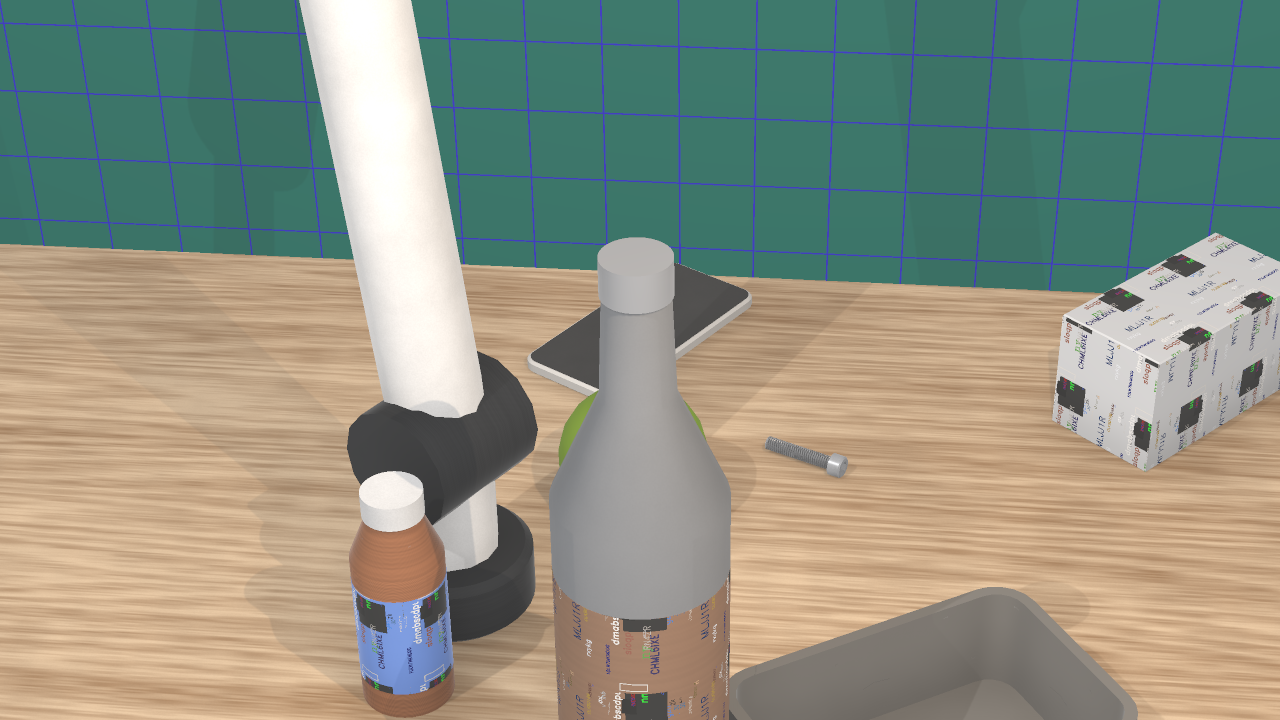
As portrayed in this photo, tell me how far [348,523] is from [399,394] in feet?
0.541

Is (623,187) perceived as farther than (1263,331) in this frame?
Yes

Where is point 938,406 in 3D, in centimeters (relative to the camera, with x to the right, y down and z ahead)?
(17.4, 2.7, 133.2)

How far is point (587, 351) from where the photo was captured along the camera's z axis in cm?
137.1

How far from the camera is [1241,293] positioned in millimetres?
1293

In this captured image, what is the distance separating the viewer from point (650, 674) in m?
0.957

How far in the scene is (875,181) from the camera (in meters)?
1.647

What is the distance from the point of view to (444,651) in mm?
1107

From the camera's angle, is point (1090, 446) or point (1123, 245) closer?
point (1090, 446)

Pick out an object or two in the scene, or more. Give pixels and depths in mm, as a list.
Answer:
- bolt (809, 456): 1278 mm
- box (1171, 352): 1243 mm

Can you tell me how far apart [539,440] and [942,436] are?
0.756 ft

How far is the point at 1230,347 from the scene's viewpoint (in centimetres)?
127.9

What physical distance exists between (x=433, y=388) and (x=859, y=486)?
0.284 metres

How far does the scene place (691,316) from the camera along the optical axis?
1.402m

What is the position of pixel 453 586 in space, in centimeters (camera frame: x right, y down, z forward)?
(-9.3, 11.3, 114.3)

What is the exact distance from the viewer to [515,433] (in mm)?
1133

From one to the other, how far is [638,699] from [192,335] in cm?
54.5

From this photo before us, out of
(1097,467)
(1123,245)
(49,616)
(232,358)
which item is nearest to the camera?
(49,616)
